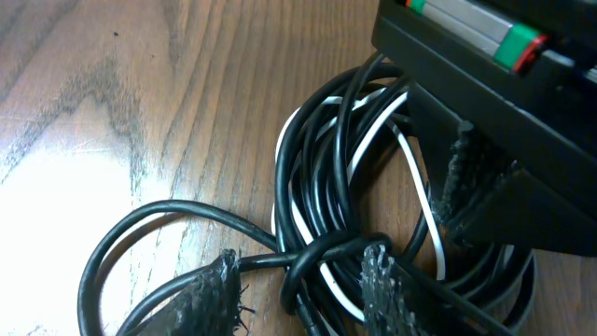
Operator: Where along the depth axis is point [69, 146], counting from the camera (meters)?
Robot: 0.13 m
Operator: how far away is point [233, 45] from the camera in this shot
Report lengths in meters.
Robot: 0.16 m
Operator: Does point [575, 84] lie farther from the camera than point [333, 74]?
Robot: Nope
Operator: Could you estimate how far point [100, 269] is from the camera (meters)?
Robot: 0.12 m
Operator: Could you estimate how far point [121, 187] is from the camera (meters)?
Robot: 0.13 m
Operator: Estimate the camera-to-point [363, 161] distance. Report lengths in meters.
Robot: 0.14 m
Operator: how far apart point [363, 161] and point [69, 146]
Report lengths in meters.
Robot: 0.13 m
